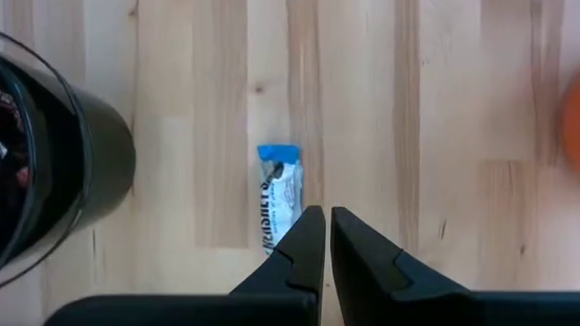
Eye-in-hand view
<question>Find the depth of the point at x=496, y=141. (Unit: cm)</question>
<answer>Approximately 24.5 cm</answer>
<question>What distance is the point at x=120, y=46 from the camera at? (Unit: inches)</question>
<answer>Approximately 10.9 in</answer>
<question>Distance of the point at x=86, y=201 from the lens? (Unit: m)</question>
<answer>Approximately 0.204 m</answer>
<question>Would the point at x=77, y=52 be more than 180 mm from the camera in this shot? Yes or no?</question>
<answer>Yes</answer>
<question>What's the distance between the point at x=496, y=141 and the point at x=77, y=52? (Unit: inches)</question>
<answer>Approximately 13.1 in</answer>
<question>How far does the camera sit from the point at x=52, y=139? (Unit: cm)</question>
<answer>Approximately 17.9 cm</answer>
